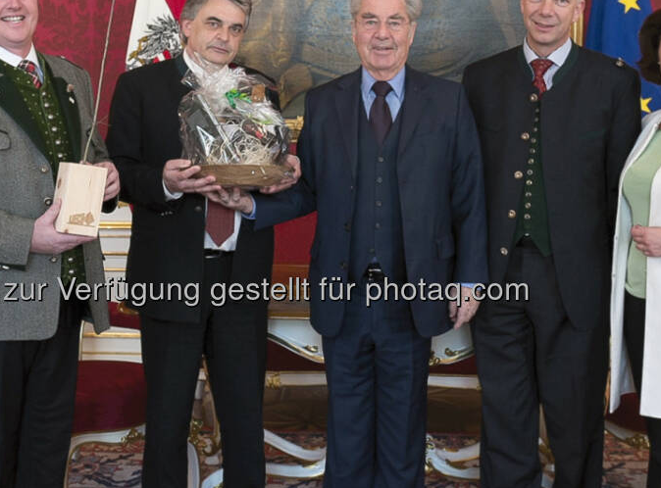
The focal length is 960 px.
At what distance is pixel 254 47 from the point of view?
5529 millimetres

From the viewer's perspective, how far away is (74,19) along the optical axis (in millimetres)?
5687

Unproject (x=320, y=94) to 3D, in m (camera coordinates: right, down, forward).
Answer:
(-0.03, -0.48, 3.06)

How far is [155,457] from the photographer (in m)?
3.04

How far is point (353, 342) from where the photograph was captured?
302cm

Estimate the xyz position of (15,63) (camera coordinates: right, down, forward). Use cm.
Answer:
(-88, -50, 263)

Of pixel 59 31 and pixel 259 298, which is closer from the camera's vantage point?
pixel 259 298

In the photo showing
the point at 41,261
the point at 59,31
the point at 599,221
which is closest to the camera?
the point at 41,261

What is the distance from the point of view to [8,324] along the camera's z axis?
255 centimetres

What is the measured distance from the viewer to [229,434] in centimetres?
310

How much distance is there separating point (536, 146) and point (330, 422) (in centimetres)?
109

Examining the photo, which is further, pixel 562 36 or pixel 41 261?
pixel 562 36

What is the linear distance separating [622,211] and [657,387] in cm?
55

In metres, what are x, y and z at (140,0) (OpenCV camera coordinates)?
(-1.05, -1.35, 5.25)

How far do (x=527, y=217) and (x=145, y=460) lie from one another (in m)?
1.43

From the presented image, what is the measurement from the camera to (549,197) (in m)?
3.01

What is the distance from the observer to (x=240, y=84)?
276cm

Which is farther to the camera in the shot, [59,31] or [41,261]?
[59,31]

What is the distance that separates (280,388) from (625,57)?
8.84 ft

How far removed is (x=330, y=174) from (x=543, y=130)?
26.7 inches

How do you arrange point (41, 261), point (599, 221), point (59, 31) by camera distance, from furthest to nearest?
point (59, 31) > point (599, 221) > point (41, 261)

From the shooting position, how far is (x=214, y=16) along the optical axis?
2.84 meters

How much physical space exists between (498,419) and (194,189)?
4.10ft
